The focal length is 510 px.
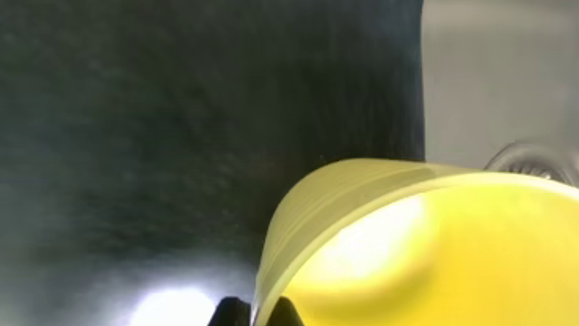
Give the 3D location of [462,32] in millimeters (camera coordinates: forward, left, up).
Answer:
(213, -68, 52)

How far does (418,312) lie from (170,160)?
0.317ft

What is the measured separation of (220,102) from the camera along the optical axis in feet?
0.60

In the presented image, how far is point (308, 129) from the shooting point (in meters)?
0.19

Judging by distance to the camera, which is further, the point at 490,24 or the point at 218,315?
the point at 490,24

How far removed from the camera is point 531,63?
8.82 inches

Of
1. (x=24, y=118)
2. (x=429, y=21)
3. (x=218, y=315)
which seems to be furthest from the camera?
(x=429, y=21)

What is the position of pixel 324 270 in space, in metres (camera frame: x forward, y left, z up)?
(0.174, -0.011, -0.036)

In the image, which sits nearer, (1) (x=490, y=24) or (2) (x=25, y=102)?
(2) (x=25, y=102)

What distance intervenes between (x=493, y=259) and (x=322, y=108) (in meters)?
0.08

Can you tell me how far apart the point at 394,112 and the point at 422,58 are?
0.080ft

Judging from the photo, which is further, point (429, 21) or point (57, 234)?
point (429, 21)

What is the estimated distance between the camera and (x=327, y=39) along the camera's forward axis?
0.640 ft

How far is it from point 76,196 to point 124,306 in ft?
0.14

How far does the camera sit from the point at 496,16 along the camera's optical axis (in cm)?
21.8

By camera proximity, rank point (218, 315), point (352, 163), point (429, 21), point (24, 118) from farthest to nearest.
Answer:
point (429, 21)
point (352, 163)
point (24, 118)
point (218, 315)

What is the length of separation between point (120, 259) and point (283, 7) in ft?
0.36

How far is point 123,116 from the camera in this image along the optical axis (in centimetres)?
17.1

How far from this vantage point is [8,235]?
16.0 cm

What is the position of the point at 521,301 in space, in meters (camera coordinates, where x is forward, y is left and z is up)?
(0.140, -0.061, -0.037)

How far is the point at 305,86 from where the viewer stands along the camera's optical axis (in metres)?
0.19

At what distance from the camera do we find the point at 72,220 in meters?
0.17

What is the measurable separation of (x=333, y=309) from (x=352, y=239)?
25 mm
